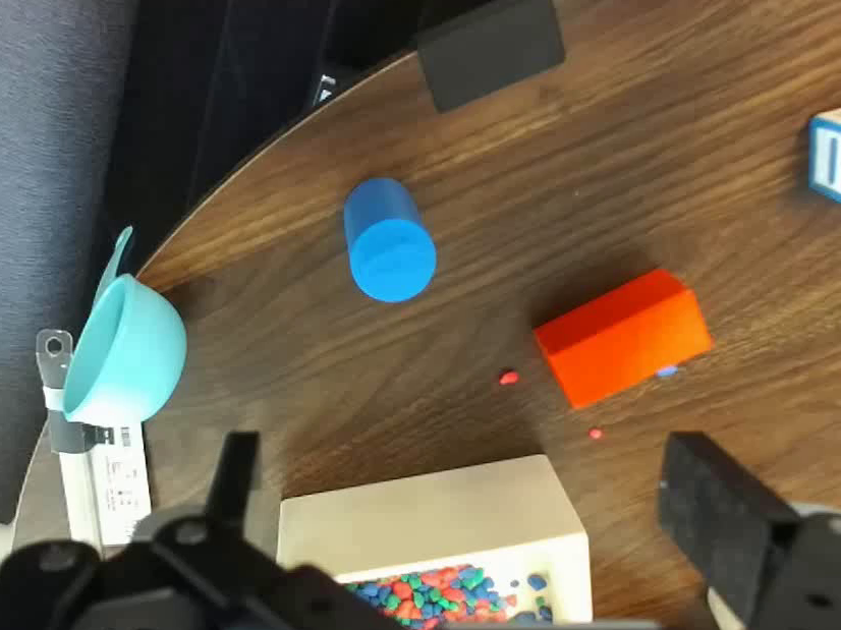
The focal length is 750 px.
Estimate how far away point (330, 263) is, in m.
0.324
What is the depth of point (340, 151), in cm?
30.1
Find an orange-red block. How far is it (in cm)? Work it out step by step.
Position in the image: (633, 331)
Edge pixels: (554, 372), (696, 302)
Size in pixels = sqrt((696 - 554)**2 + (372 - 302)**2) = 158 px
Physical size ~ 6.2 cm
Distance = focal length * physical size / size in pixels = 750 * 6.2 / 158 = 29.4 cm
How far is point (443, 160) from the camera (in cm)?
30.4
